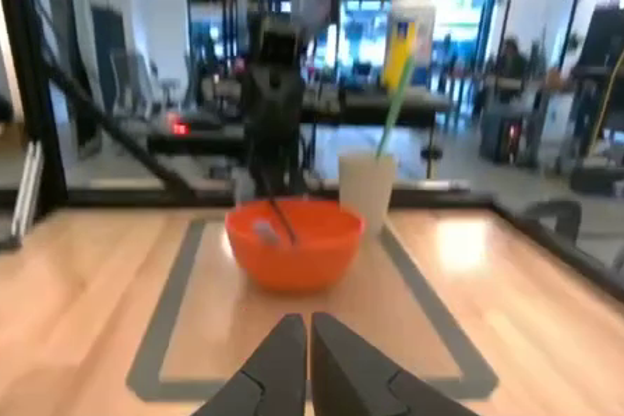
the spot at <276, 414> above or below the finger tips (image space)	below
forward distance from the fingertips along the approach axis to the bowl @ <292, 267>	30.8 centimeters
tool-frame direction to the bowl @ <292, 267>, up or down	down
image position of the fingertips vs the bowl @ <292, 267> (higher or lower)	lower
